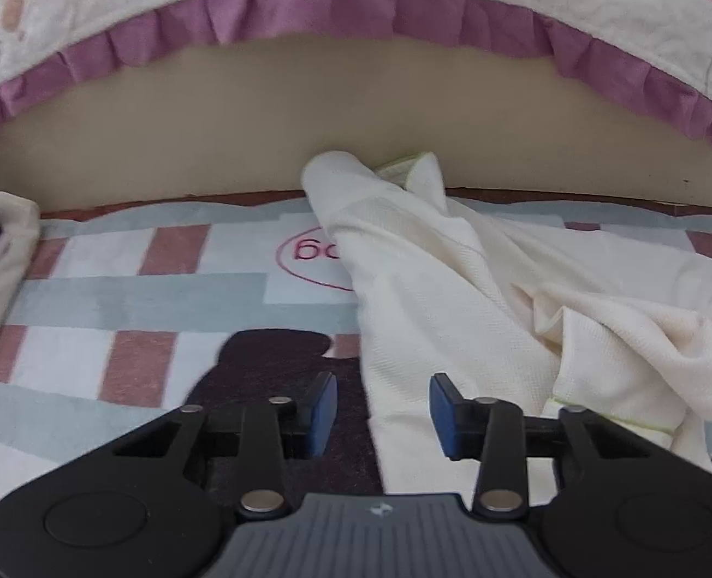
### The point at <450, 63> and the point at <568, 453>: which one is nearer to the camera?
the point at <568, 453>

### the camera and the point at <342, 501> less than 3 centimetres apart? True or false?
false

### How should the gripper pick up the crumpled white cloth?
Pinch a raised fold and lift gently

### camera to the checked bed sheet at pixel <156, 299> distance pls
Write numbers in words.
thirty-seven centimetres

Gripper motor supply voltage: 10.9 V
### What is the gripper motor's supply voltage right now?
10.9 V

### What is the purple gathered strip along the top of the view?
A ruffled fabric trim

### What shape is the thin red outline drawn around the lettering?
An oval

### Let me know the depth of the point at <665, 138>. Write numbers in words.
thirty-one centimetres

